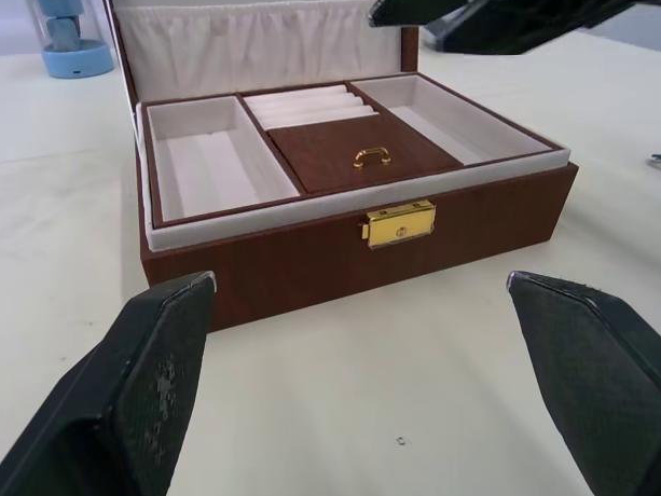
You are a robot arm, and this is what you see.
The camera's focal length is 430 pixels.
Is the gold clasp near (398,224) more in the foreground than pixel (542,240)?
yes

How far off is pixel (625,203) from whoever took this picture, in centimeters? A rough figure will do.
about 29 cm

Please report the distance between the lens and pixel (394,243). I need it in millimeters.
about 202 mm

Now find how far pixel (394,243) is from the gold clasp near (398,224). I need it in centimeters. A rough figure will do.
about 1 cm

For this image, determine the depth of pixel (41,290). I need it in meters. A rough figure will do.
about 0.22 m

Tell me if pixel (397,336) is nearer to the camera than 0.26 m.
yes

